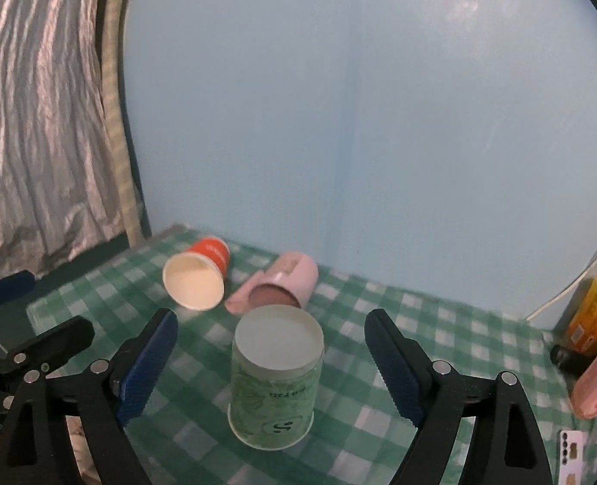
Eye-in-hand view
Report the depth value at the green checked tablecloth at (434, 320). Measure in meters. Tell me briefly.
0.377 m, roughly.
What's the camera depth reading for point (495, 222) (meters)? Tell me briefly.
The camera is 0.335 m from point (495, 222).
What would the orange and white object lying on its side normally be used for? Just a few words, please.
Holding drinks
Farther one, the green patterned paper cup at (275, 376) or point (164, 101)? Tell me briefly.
Point (164, 101) is farther.
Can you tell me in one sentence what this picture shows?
Two dark gripper fingers reach towards an upside-down green patterned cup on a checked cloth, with an orange and white cup and a pink cup lying on their sides behind it.
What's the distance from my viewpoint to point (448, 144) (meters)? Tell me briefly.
Estimated at 0.323 m.
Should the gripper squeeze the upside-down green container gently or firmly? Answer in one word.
Gently
